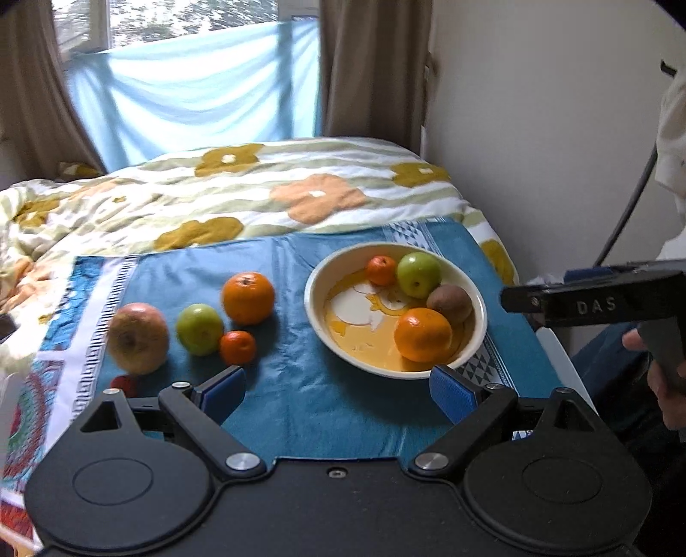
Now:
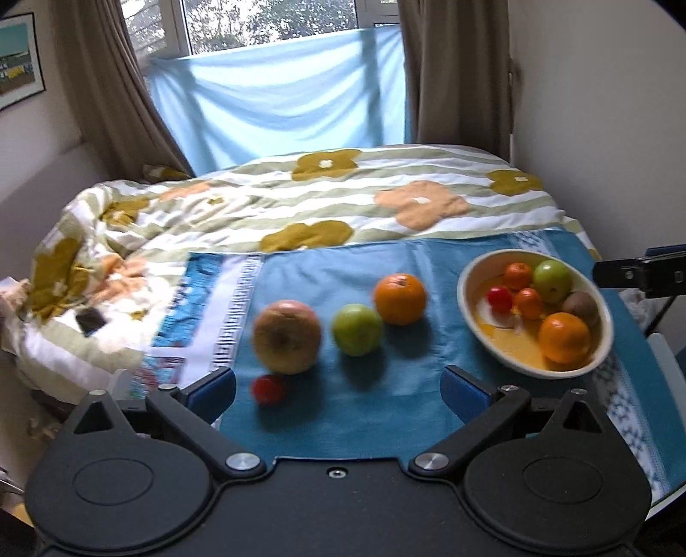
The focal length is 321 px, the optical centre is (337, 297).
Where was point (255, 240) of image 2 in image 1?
[151, 239]
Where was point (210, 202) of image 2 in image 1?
[115, 200]
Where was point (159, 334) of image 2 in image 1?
[45, 338]
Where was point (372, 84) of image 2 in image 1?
[285, 78]
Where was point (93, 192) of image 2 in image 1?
[6, 193]
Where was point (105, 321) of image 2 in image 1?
[16, 327]
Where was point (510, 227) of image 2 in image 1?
[406, 219]
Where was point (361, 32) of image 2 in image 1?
[279, 26]
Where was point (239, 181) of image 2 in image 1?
[144, 178]
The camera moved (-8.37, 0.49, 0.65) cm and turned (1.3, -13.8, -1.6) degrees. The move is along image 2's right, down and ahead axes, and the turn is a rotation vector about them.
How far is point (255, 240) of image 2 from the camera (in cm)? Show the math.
In image 1: (151, 239)
Lens distortion: too large to triangulate
Estimated depth ≈ 89.3 cm
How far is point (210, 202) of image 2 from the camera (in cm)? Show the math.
In image 1: (115, 200)
Lens distortion: too large to triangulate
Estimated depth ≈ 107.5 cm
